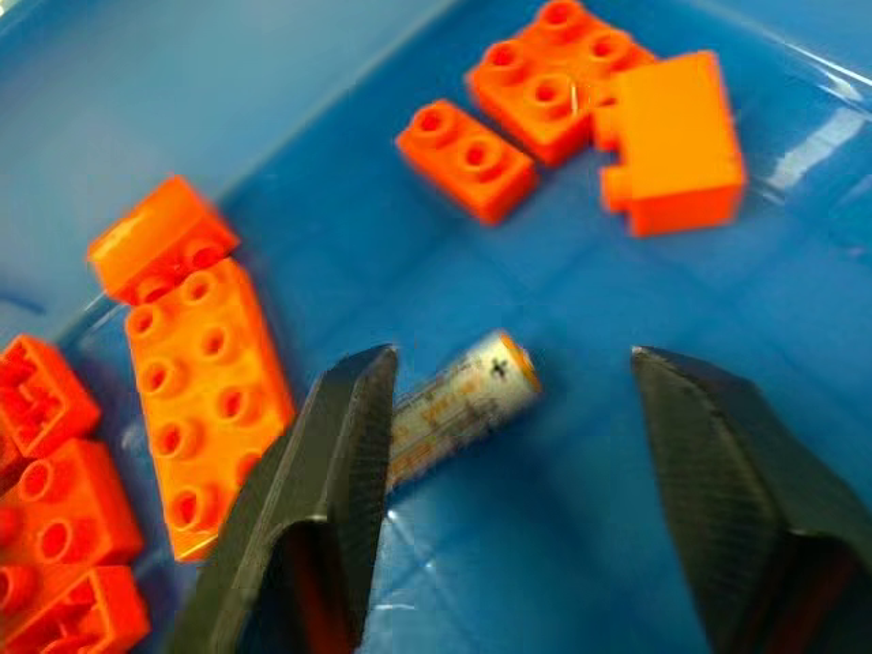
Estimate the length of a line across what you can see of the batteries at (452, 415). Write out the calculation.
Real span: about 1.4 cm
Endpoints: (429, 383), (471, 442)
Apparent span = sqrt((471 - 429)^2 + (442 - 383)^2) = 72 px
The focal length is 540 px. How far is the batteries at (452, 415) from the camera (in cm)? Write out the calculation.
Distance from the camera = focal length * real span / apparent span = 540 * 1.4 / 72 = 10.5 cm
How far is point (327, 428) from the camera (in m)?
0.071
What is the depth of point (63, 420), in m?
0.130
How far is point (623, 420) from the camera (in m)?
0.104
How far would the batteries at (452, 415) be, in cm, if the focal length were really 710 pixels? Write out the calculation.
Distance from the camera = focal length * real span / apparent span = 710 * 1.4 / 72 = 13.8 cm
